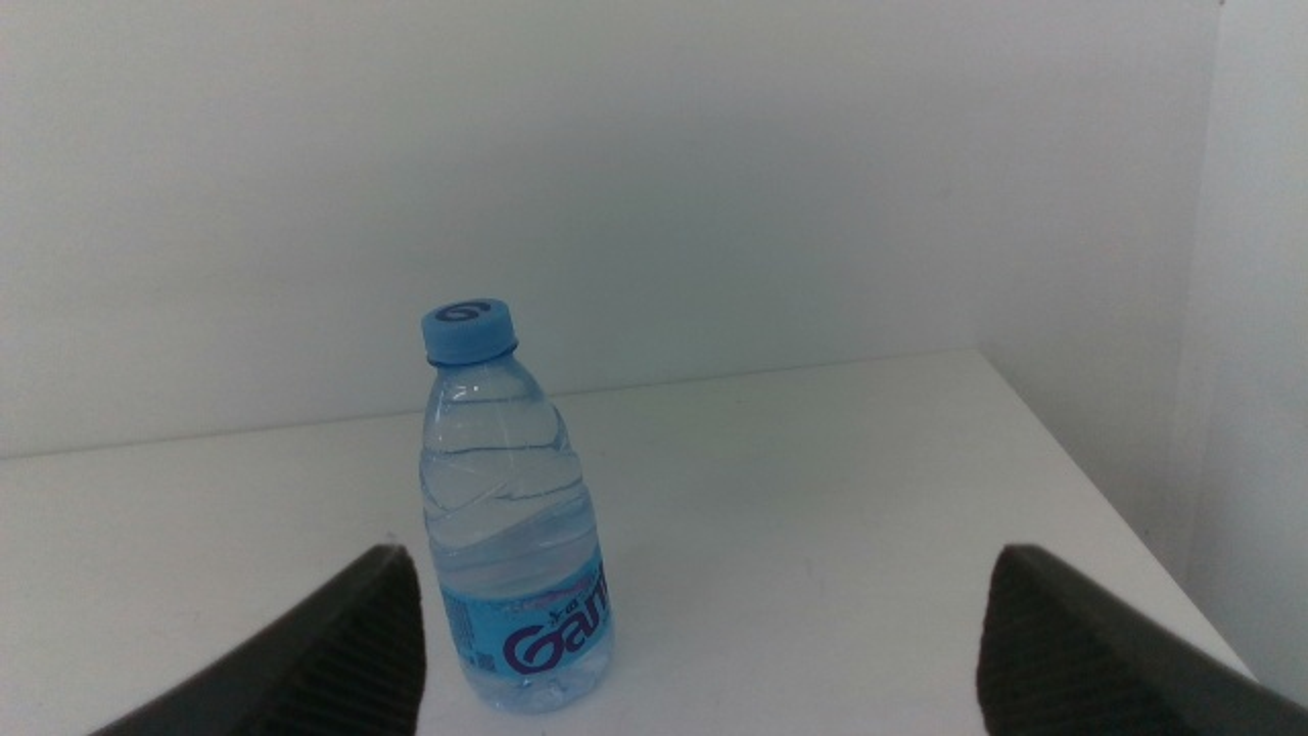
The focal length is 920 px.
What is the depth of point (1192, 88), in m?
0.579
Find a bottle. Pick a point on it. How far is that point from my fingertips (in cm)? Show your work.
Where the fingertips would meet: pixel (697, 622), depth ≈ 11.9 cm
Bottle: pixel (505, 497), depth ≈ 34.2 cm
Forward = object depth - fingertip depth = 34.2 - 11.9 = 22.3 cm
Right of the fingertips ≈ -5.7 cm
Down from the fingertips ≈ 1.4 cm
Distance = sqrt(forward^2 + right^2 + down^2) = sqrt(22.3^2 + (-5.7)^2 + 1.4^2) = 23.1 cm
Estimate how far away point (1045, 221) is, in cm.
61.6
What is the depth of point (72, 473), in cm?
64.5
